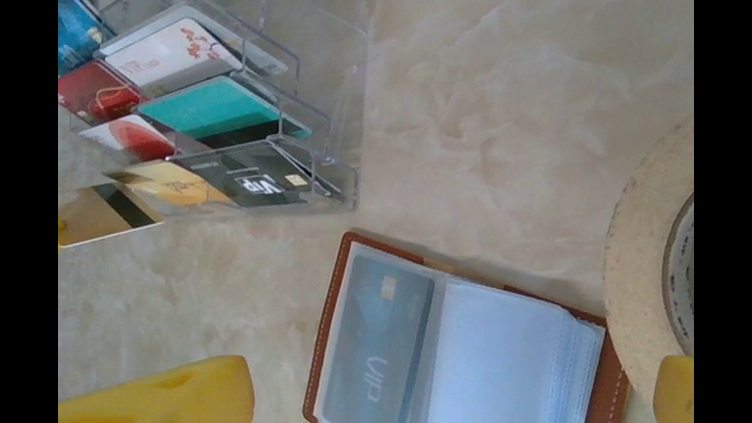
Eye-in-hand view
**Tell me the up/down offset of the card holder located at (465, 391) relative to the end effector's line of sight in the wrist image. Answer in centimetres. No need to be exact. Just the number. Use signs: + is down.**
9

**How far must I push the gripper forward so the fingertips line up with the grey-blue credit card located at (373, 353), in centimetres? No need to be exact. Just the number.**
11

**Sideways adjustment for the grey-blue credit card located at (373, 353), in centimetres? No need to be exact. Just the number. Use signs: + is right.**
-4

